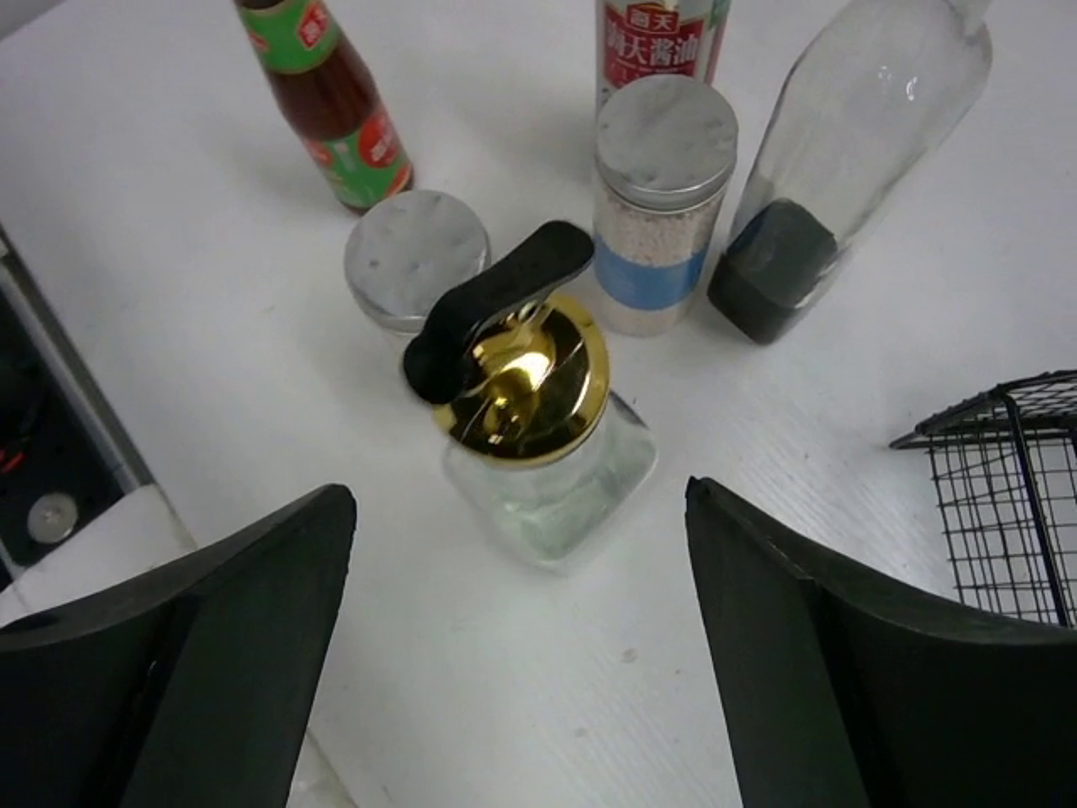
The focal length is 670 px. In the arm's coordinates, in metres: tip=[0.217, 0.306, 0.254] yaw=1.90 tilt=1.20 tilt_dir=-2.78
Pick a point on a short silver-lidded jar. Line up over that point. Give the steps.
Short silver-lidded jar: at (667, 127)
Spot straight below the gripper: (518, 494)
Offset right in the picture ≈ 0.052 m
Offset up in the picture ≈ 0.161 m
Picture right, in the arm's axes = (cos(yaw), sin(yaw)) = (cos(1.90), sin(1.90)) = (-0.323, 0.946)
Picture up, in the arm's axes = (-sin(yaw), cos(yaw)) = (-0.946, -0.323)
Move = offset right × picture right + offset up × picture up = 0.052 × (-0.323, 0.946) + 0.161 × (-0.946, -0.323) = (-0.169, -0.003) m
Goal = tip + move = (0.217, 0.306) + (-0.169, -0.003) = (0.048, 0.303) m
Length of the move = √((-0.169)² + (-0.003)²) = 0.169 m
Lined up before moving (within 0.02 m)? 0.169 ≥ 0.02, so no
